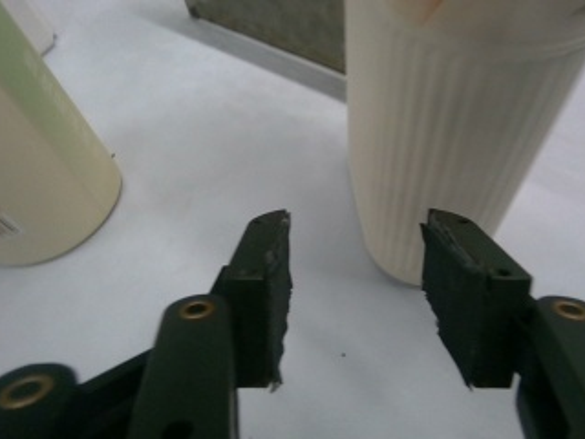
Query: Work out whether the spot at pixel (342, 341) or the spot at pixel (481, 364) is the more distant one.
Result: The spot at pixel (342, 341).
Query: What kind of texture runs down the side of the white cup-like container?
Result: Vertical ridges
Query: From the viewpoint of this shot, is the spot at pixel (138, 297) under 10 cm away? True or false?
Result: False.
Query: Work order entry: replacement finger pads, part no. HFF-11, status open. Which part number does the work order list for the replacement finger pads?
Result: The work order lists part number HFF-11.
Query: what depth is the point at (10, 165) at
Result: 16.4 cm.
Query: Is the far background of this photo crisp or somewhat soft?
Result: Somewhat soft
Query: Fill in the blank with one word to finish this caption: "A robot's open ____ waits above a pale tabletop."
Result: Gripper
